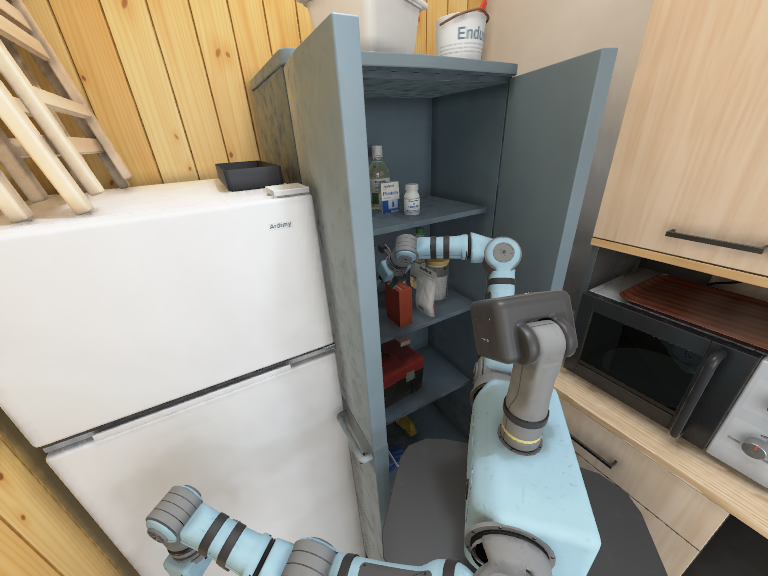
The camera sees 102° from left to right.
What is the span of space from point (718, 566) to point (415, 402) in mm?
919

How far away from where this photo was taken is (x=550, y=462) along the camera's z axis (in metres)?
0.471

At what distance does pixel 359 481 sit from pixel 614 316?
0.856 meters

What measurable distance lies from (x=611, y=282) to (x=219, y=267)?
3.201ft

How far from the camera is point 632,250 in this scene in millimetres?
709

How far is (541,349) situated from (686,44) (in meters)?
0.635

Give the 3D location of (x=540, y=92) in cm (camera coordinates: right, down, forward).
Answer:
(39.9, -49.9, 78.6)

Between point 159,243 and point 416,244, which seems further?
point 416,244

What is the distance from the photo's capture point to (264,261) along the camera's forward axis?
0.594 metres

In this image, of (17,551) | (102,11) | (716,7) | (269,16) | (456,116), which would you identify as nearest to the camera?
(17,551)

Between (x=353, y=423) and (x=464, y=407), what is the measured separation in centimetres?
93.1

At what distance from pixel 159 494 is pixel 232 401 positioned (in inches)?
9.93

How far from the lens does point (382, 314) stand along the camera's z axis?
4.061ft

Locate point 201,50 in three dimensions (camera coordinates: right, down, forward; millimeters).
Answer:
(-500, -650, 844)

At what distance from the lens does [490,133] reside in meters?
1.010

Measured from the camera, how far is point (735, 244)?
544mm

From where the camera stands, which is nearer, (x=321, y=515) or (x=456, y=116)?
(x=321, y=515)

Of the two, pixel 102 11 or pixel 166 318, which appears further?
pixel 102 11

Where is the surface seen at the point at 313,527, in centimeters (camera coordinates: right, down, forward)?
(-22.2, 75.5, 97.1)

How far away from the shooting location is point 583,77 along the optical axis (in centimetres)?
65.3

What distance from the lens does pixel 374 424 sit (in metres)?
0.668

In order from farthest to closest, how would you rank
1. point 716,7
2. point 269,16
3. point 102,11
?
1. point 269,16
2. point 102,11
3. point 716,7

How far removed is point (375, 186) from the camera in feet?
3.675
